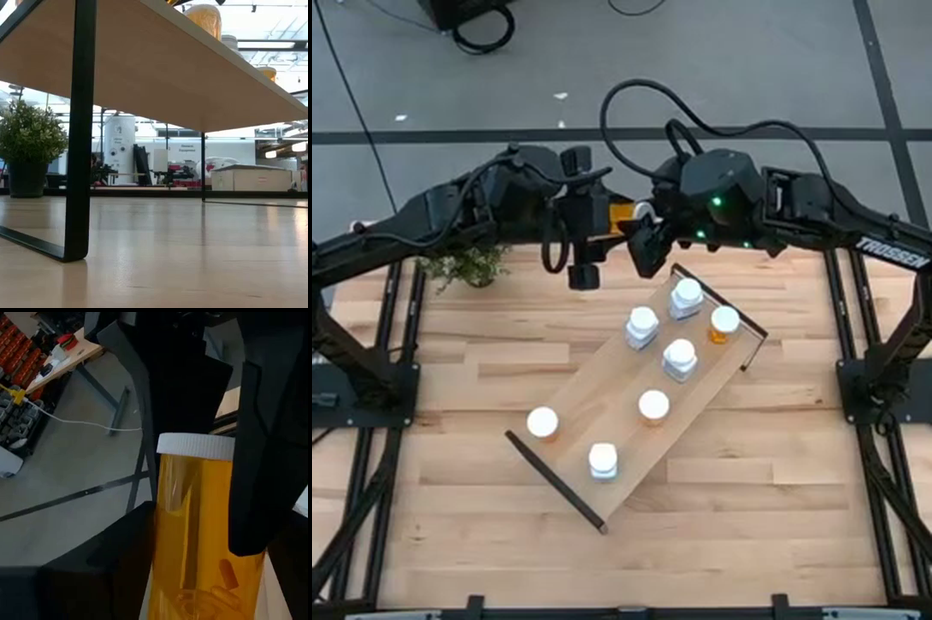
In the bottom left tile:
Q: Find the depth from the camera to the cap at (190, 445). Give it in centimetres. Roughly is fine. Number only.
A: 8
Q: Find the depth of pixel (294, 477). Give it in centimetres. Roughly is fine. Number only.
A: 7
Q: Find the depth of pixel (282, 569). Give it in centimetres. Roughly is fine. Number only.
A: 8
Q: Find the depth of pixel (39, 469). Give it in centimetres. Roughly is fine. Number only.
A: 353
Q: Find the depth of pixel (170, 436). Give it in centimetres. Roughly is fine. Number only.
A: 9
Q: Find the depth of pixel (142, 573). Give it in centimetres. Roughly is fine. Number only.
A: 8
